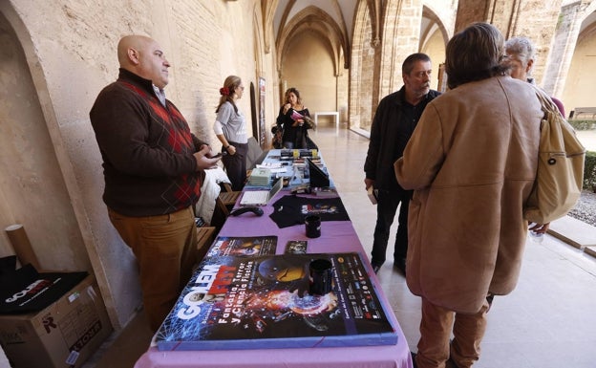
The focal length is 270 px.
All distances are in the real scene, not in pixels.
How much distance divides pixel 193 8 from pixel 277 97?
1203cm

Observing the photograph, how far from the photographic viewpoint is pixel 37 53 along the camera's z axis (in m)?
1.36

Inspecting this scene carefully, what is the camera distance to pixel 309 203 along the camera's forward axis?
2.03 metres

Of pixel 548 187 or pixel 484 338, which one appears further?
pixel 484 338

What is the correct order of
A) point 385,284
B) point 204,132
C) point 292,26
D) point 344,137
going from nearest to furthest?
1. point 385,284
2. point 204,132
3. point 344,137
4. point 292,26

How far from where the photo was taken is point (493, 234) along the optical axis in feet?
3.51

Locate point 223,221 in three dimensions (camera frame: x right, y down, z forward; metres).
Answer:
(-0.85, 0.42, 3.03)

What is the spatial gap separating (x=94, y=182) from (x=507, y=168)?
224cm

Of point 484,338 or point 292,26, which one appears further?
point 292,26

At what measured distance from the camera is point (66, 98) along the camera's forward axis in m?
1.53

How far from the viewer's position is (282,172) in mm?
2842

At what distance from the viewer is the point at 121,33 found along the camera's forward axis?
2072mm

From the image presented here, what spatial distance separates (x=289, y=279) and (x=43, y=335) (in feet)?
4.87

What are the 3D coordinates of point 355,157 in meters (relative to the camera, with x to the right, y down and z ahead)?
(1.58, -0.73, 7.29)

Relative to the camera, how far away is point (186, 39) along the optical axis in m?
3.36

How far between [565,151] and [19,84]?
2.66 metres

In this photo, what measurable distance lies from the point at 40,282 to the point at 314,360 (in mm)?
1861

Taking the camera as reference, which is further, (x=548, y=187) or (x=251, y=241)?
(x=251, y=241)

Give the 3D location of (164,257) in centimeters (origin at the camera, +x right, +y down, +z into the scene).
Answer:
(-79, 44, 158)

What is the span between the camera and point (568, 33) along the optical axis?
29.0 feet

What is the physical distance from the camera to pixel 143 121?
1371 millimetres

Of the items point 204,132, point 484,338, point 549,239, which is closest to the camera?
point 484,338

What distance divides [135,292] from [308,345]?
184cm
